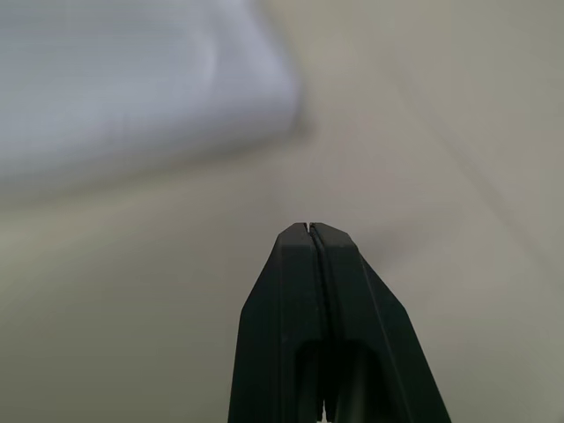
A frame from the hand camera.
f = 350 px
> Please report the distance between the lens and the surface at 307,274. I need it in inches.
2.7
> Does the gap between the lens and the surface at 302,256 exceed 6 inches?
no
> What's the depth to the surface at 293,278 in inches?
2.6
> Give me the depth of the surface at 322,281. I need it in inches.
2.7
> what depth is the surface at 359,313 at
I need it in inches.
2.4
